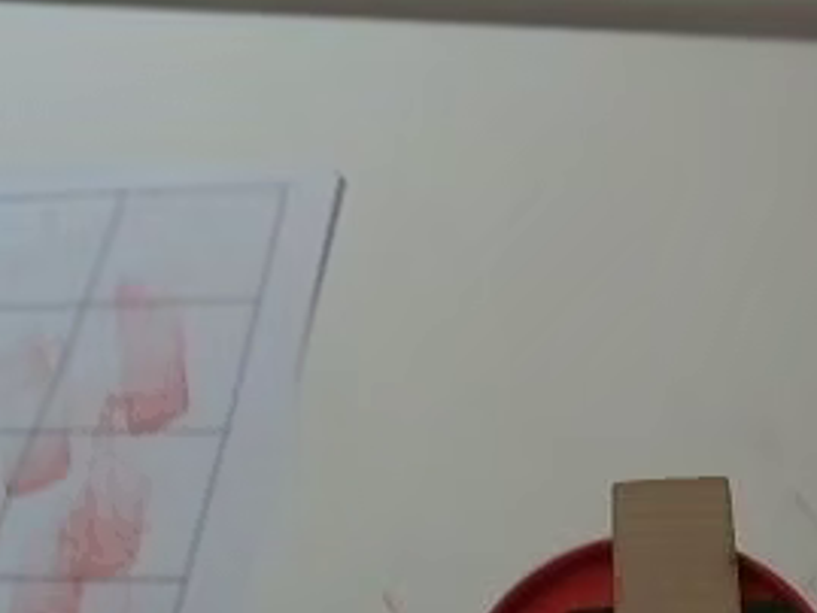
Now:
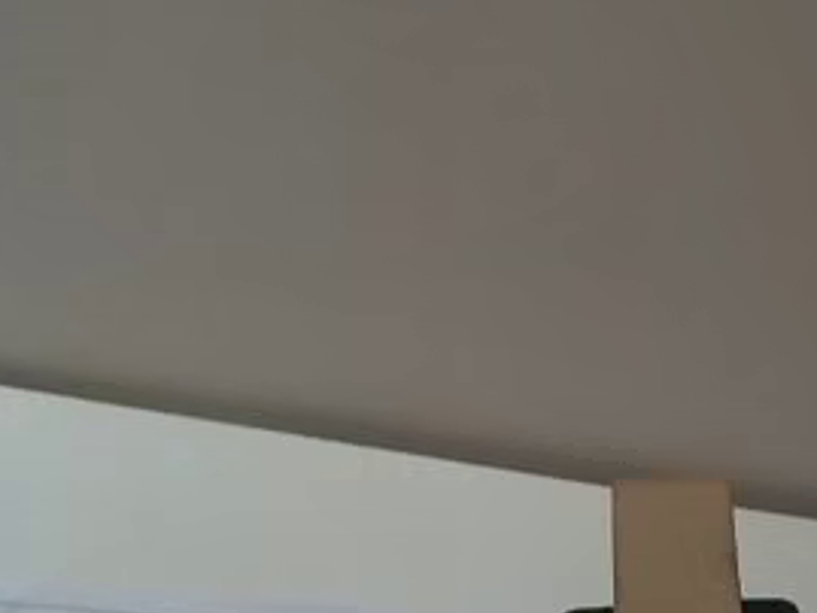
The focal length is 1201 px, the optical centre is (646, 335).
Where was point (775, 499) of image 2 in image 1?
[559, 15]
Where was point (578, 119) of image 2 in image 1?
out of view
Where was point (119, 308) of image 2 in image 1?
out of view
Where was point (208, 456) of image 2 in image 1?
out of view
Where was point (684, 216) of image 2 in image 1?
out of view
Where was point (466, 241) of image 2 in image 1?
out of view
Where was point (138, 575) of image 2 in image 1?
out of view
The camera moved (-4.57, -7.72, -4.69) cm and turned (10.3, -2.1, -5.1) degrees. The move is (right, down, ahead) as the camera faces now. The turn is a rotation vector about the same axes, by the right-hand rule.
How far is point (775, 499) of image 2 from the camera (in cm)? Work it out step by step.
Same point in image 1: (559, 15)
Lens distortion: small
With the camera's turn undone = (559, 15) rotated by (-10.3, 2.1, 5.1) degrees = (624, 234)
Parallax in y = 234 - 499 = -265 px
Pixels from centre = 234 - 335 = -101 px
Depth = (focal length * move down - pixels from centre * move ahead) / parallax = (1201 * (-7.72) - (-101) * (-4.69)) / (-265) = (-9271.72 - 473.69) / (-265) = -9745.41 / (-265) = 36.8 cm
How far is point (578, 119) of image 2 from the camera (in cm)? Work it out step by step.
Same point in image 1: out of view, so can't triangulate
Estimated depth: about 29.2 cm
